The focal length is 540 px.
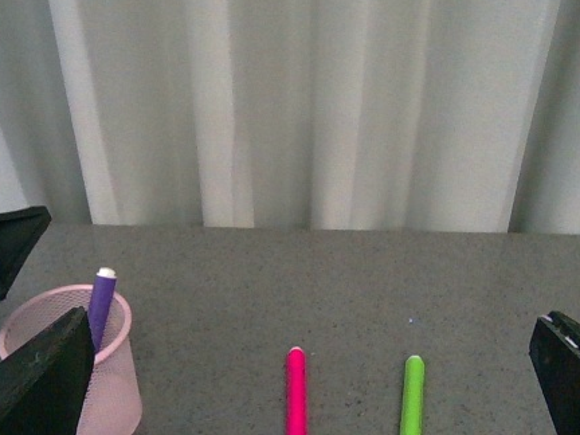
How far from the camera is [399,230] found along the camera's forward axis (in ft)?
2.388

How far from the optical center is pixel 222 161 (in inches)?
24.56

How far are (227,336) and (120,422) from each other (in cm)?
14.0

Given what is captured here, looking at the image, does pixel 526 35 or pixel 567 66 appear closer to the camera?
pixel 526 35

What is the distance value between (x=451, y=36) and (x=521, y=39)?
0.226 feet

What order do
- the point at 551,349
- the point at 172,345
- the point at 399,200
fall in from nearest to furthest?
the point at 551,349 → the point at 172,345 → the point at 399,200

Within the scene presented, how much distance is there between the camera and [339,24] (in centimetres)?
56.0

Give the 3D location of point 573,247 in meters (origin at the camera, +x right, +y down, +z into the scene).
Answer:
(0.328, 0.035, 0.636)

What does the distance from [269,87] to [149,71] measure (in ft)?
0.455

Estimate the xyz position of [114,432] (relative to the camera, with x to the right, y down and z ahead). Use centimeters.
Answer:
(-12.7, 15.6, 38.2)

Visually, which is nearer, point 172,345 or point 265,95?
point 172,345

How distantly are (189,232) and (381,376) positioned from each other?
0.304 metres

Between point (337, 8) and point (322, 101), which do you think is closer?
point (337, 8)

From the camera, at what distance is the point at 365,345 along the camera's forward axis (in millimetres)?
495

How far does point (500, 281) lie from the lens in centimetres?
58.0

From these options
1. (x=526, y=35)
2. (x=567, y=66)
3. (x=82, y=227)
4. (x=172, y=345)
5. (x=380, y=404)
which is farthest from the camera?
(x=82, y=227)

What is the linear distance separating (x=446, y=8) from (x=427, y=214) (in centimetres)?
25.3

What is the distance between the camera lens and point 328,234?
0.659 meters

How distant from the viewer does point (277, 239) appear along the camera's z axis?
0.645 meters

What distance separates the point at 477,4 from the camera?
1.804 ft

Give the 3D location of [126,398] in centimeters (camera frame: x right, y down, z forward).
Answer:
(-11.8, 13.0, 38.1)

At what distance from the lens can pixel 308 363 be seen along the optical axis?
473mm

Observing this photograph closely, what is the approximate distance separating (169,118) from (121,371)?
372mm
